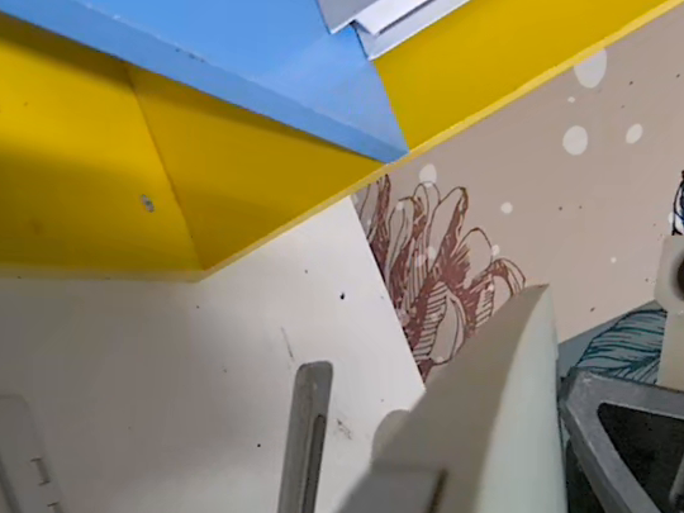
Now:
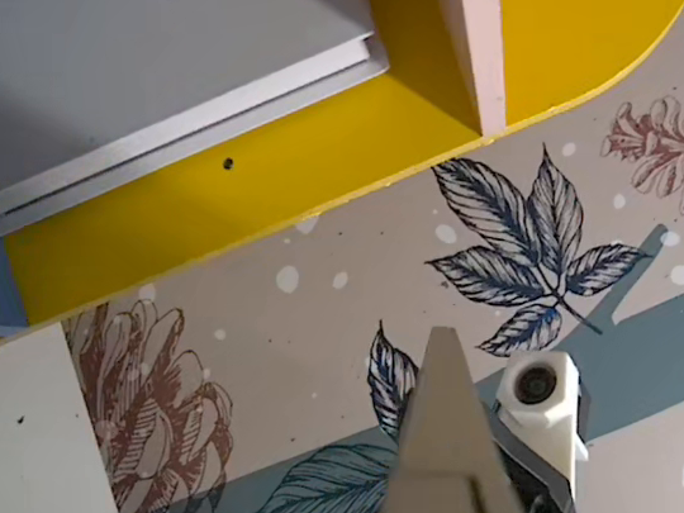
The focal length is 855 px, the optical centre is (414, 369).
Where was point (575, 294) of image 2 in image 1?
out of view
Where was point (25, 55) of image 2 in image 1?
out of view
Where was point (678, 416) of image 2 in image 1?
out of view
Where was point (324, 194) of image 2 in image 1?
out of view
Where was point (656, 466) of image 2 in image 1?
out of view
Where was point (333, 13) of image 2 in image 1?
out of view
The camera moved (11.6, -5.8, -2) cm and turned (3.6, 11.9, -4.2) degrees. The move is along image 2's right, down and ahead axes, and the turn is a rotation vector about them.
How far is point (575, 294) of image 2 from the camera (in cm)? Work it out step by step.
In image 1: out of view, so can't triangulate
Depth by eye ≈ 77.6 cm
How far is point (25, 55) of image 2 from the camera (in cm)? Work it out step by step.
In image 1: out of view, so can't triangulate
Depth by eye ≈ 39.1 cm
